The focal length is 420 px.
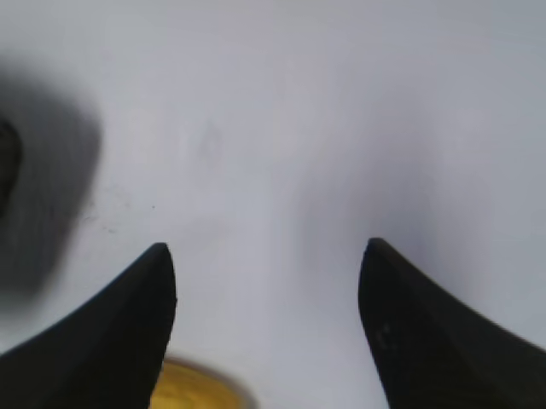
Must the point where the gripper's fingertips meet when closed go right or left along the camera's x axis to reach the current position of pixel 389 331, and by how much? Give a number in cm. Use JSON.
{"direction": "right", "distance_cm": 2.8}

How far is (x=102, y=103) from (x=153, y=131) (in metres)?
0.043

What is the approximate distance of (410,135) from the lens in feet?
1.111

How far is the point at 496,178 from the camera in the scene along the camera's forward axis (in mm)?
347

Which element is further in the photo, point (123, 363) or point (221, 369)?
point (221, 369)

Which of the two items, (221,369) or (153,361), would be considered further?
(221,369)

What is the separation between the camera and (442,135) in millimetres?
340

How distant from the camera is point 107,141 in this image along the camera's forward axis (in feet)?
1.058

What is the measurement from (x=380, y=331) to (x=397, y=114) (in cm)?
26.0

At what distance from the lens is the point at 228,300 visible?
342 millimetres

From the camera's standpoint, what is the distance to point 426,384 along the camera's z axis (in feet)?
0.259

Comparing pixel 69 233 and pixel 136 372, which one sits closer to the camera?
pixel 136 372

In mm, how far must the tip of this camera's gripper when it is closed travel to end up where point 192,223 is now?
222

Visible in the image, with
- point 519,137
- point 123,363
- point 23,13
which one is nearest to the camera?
point 123,363

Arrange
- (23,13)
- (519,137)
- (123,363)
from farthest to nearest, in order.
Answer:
1. (519,137)
2. (23,13)
3. (123,363)

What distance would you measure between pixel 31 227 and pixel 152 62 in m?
0.158

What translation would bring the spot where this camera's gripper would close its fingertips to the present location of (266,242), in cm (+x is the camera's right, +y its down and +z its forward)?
(-0.6, 1.8, 21.8)

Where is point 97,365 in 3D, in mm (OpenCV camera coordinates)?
(-29, 29, 69)

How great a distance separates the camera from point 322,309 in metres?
0.349

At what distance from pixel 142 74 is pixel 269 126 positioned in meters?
0.104

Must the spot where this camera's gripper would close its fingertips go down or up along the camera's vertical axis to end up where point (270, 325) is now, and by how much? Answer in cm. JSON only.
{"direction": "down", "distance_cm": 8.8}

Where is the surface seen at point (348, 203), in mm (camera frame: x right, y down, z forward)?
(60, 12, 341)

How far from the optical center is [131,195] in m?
0.328

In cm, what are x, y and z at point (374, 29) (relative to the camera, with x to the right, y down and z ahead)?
(7.7, -12.5, 32.8)

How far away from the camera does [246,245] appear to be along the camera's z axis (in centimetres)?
33.9

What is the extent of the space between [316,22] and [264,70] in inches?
2.15

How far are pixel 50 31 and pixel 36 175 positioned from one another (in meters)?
0.107
